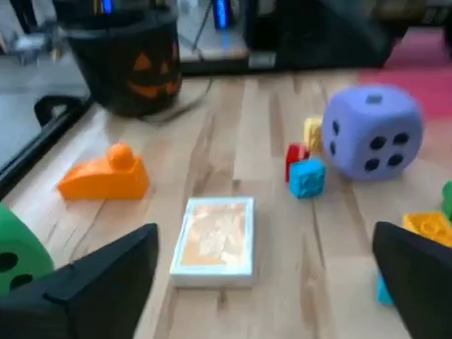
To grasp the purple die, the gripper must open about 0.100 m.
